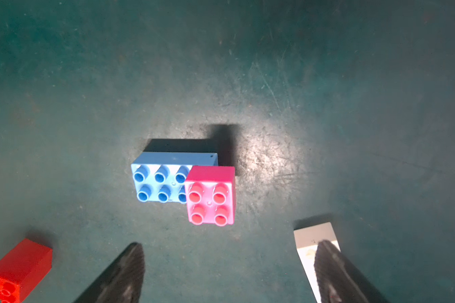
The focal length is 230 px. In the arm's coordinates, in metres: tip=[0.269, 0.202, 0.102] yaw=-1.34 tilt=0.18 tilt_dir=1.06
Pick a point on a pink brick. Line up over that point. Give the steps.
Pink brick: at (210, 195)
Spot straight below the gripper: (235, 178)
Offset right in the image: about -0.016 m
Offset up in the image: about -0.010 m
Image right, in the arm's axes = (cos(yaw), sin(yaw)) = (cos(-1.34), sin(-1.34)) = (0.229, -0.973)
Image up, in the arm's axes = (-sin(yaw), cos(yaw)) = (0.973, 0.229)
Move = offset right * image right + offset up * image up = -0.016 * (0.229, -0.973) + (-0.010) * (0.973, 0.229) = (-0.013, 0.013) m
Target = tip + move = (0.269, 0.202) + (-0.013, 0.013) = (0.256, 0.215) m
Length of the move = sqrt((-0.013)^2 + 0.013^2) = 0.018 m
Lined up before moving (within 0.02 m)? 0.018 < 0.02, so yes
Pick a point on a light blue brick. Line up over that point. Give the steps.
Light blue brick: at (161, 180)
Spot straight below the gripper: (235, 178)
Offset right in the image: about -0.057 m
Offset up in the image: about -0.012 m
Image right, in the arm's axes = (cos(yaw), sin(yaw)) = (cos(-1.34), sin(-1.34)) = (0.229, -0.973)
Image up, in the arm's axes = (-sin(yaw), cos(yaw)) = (0.973, 0.229)
Move = offset right * image right + offset up * image up = -0.057 * (0.229, -0.973) + (-0.012) * (0.973, 0.229) = (-0.025, 0.053) m
Target = tip + move = (0.269, 0.202) + (-0.025, 0.053) = (0.244, 0.255) m
Length of the move = sqrt((-0.025)^2 + 0.053^2) = 0.059 m
Lined up before moving (within 0.02 m)? 0.059 >= 0.02, so no
